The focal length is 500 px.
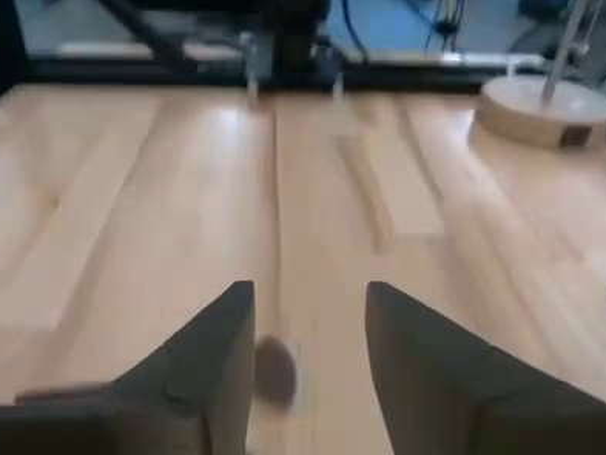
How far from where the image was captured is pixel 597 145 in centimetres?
55.0

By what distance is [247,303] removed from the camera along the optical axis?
9.1 cm

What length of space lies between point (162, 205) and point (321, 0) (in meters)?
0.337

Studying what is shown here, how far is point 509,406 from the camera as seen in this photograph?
0.061 m

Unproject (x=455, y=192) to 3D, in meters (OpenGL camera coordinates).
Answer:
(0.136, 0.032, -0.458)

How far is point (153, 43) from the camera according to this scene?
1.963ft

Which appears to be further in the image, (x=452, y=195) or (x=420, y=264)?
(x=452, y=195)

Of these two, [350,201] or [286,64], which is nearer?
[350,201]

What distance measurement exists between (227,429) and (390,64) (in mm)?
686

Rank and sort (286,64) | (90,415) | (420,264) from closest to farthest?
(90,415), (420,264), (286,64)

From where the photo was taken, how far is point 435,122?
0.582 meters

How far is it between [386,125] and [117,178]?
29.8 centimetres

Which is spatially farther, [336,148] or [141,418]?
[336,148]

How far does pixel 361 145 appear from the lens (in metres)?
0.520

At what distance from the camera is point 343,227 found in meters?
0.402

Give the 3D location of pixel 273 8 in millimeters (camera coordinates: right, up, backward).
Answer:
(-36, 264, -593)

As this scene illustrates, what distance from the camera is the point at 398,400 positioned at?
0.088 m

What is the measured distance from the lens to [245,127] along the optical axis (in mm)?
541

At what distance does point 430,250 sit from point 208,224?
172 millimetres

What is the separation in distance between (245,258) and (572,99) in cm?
43.5

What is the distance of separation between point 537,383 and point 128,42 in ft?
2.428

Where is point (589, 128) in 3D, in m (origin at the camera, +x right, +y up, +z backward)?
(0.295, 0.102, -0.531)

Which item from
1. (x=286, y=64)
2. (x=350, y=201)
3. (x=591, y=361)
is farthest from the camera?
(x=286, y=64)
